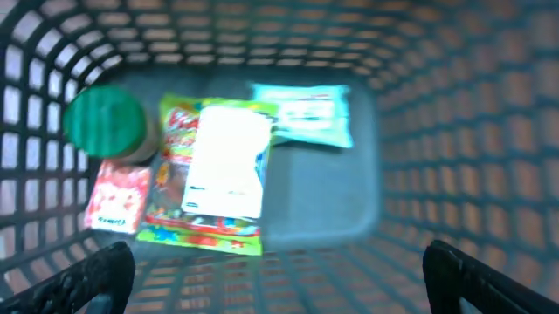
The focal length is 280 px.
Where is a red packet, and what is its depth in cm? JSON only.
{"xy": [119, 195], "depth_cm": 30.0}
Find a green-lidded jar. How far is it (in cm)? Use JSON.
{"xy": [109, 127], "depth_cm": 25.2}
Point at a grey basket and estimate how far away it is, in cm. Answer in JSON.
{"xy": [445, 175], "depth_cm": 27.8}
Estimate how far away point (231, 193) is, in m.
0.313
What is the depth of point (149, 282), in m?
0.263
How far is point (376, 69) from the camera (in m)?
0.356
